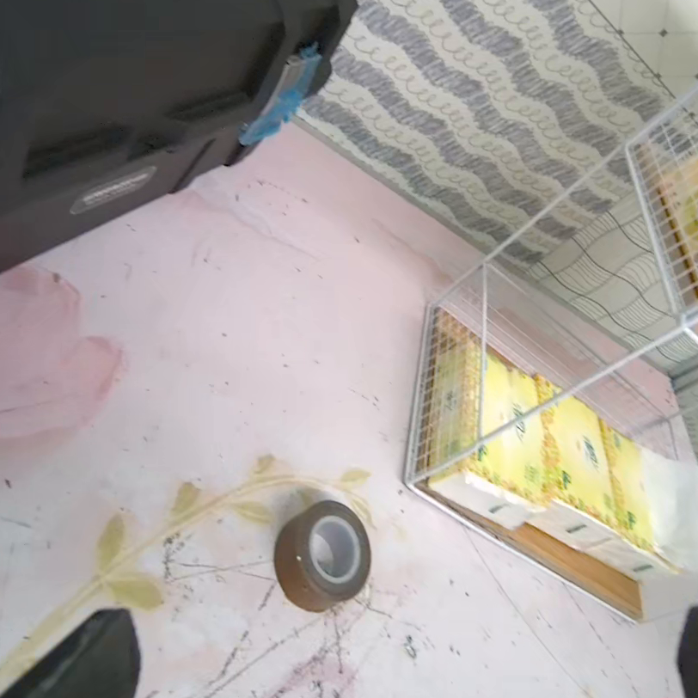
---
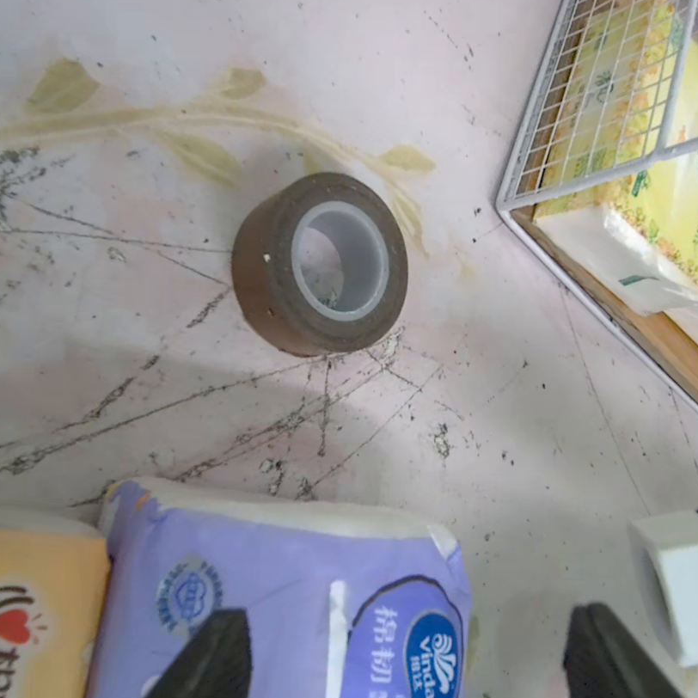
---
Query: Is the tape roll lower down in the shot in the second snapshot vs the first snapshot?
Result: no
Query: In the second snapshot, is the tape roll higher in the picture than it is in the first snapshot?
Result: yes
